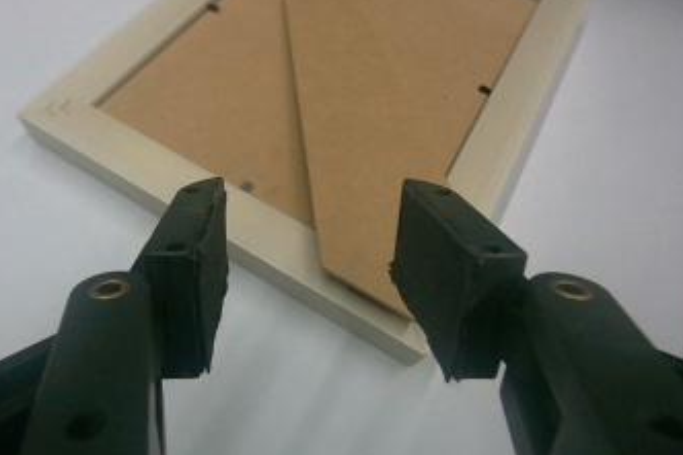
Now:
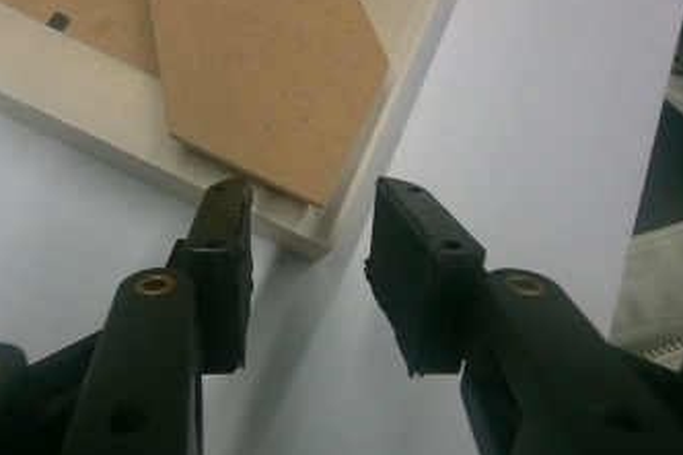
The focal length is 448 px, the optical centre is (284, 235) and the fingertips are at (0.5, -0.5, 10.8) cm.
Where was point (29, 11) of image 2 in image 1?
[229, 179]
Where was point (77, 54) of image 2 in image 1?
[255, 208]
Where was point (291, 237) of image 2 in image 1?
[397, 345]
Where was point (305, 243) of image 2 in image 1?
[406, 351]
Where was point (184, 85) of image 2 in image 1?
[331, 235]
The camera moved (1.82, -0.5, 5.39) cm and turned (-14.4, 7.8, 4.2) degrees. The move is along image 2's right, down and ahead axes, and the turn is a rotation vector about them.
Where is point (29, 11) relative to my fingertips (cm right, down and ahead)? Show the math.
Match in image 1: (229, 179)
Lens distortion: small
With the camera's turn undone = (229, 179) rotated by (14.4, -7.8, -4.2) degrees = (151, 62)
Shift in x = 151 - 29 = 122 px
Pixels from centre = 151 - 284 = -133 px
Depth = (focal length · move right - pixels from centre · move ahead) / shift = (448 · 1.82 - (-133) · 5.39) / 122 = (815.36 - (-716.87)) / 122 = 1532.23 / 122 = 12.6 cm
Right of the camera = (x - centre x) · depth / focal length = (29 - 284) · 12.6 / 448 = -7.2 cm
Down from the camera = (y - centre y) · depth / focal length = (11 - 235) · 12.6 / 448 = -6.3 cm
Offset = (right, down, depth) - fingertips = (-7.2, -6.3, 12.6) - (0.5, -0.5, 10.8) = (-7.7, -5.8, 1.8) cm
Between the fingers? no
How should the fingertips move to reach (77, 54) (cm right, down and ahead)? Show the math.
Match in image 1: (255, 208)
Lens distortion: small
With the camera's turn undone = (255, 208) rotated by (14.4, -7.8, -4.2) degrees = (183, 94)
Shift in x = 183 - 77 = 106 px
Pixels from centre = 183 - 284 = -101 px
Depth = (focal length · move right - pixels from centre · move ahead) / shift = (448 · 1.82 - (-101) · 5.39) / 106 = (815.36 - (-544.39)) / 106 = 1359.75 / 106 = 12.8 cm
Right of the camera = (x - centre x) · depth / focal length = (77 - 284) · 12.8 / 448 = -5.9 cm
Down from the camera = (y - centre y) · depth / focal length = (54 - 235) · 12.8 / 448 = -5.2 cm
Offset = (right, down, depth) - fingertips = (-5.9, -5.2, 12.8) - (0.5, -0.5, 10.8) = (-6.4, -4.7, 2.0) cm
Between the fingers? no
